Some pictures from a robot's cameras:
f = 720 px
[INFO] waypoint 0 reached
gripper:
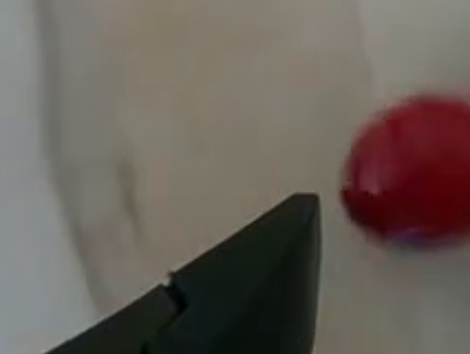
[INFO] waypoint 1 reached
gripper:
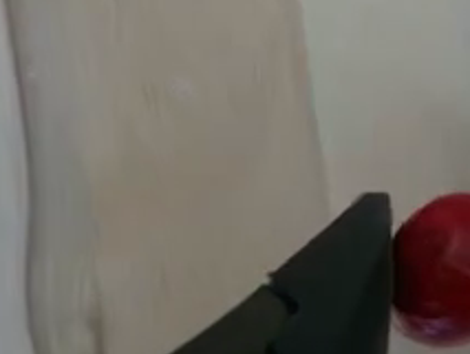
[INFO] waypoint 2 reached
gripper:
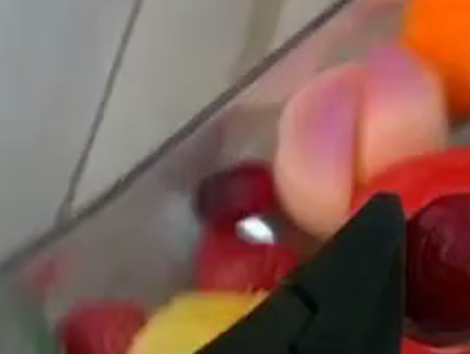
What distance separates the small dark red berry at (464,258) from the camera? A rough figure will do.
10 cm

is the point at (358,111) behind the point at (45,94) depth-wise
no

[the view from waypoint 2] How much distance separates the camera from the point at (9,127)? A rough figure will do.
24 cm

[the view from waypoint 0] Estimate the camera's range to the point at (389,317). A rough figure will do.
12 cm

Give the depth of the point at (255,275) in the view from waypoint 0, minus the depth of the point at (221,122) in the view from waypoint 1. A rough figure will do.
-5 cm

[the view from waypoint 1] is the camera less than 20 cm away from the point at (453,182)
yes

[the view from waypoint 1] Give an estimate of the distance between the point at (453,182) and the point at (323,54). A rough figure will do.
3 cm

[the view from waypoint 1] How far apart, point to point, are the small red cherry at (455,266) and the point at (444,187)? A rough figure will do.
2 cm

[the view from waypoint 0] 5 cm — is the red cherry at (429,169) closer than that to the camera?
no

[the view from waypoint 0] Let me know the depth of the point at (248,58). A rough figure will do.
12 cm

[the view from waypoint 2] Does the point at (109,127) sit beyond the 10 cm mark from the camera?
yes

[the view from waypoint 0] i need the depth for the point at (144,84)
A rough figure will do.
13 cm

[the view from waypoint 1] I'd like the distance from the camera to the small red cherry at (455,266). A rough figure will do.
10 cm

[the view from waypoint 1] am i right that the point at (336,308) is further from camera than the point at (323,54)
no

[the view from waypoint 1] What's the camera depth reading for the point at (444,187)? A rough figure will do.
12 cm

